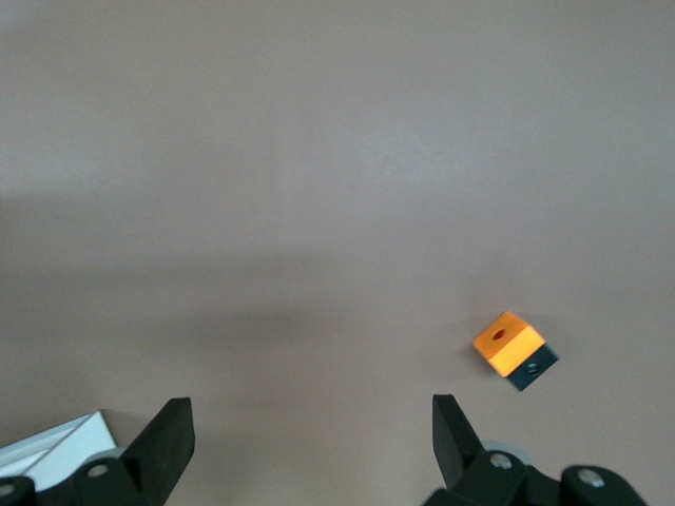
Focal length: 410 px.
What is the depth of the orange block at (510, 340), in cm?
54.4
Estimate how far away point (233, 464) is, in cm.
65.0
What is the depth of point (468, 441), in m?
0.12
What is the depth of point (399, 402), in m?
0.63
